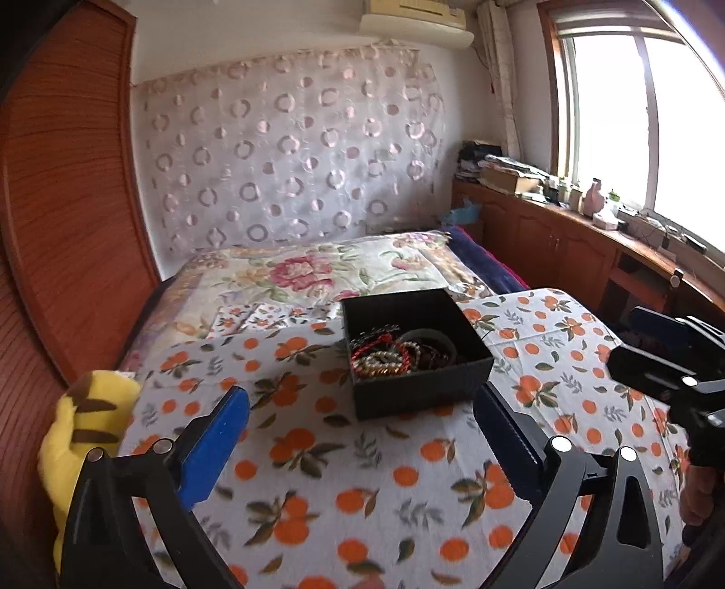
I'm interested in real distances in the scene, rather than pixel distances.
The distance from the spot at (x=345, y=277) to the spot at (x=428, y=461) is 0.91 m.
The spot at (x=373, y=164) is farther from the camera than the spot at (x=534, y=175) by 0.49 m.
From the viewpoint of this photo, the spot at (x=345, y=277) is 1.07 m away.
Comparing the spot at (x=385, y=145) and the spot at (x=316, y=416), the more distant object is the spot at (x=385, y=145).
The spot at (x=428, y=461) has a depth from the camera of 0.20 m.
